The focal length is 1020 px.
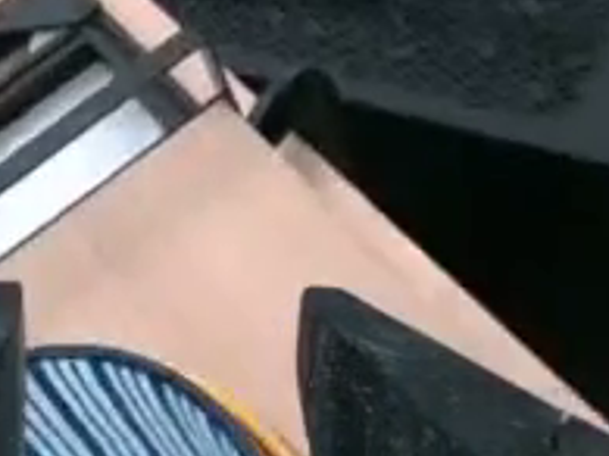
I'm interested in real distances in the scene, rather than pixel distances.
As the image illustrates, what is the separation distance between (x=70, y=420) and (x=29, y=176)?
0.37 meters

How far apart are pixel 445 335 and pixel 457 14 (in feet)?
2.18

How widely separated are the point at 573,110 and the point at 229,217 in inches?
22.31

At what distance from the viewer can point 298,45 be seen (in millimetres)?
932

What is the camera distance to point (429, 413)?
78 mm

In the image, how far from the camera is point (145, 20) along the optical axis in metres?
0.58

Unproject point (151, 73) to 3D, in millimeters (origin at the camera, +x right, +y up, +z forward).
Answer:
(-84, 84, 545)

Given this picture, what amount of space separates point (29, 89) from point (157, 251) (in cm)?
28.5

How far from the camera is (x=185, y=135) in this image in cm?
33.8

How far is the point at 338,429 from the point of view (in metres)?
0.10

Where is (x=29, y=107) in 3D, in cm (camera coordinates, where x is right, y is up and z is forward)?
(-15.9, 6.9, 56.5)

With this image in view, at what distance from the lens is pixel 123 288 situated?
31.1 cm

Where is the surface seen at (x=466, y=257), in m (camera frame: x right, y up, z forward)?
(0.141, -0.026, 0.994)

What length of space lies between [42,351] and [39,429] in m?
0.01

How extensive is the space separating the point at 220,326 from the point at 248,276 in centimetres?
1.8

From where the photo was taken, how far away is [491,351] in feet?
0.97

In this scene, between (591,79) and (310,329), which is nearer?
(310,329)

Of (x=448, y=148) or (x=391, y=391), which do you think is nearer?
(x=391, y=391)

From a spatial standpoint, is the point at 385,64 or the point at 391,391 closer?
the point at 391,391

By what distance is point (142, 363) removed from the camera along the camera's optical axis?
0.545ft

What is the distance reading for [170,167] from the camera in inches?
13.07
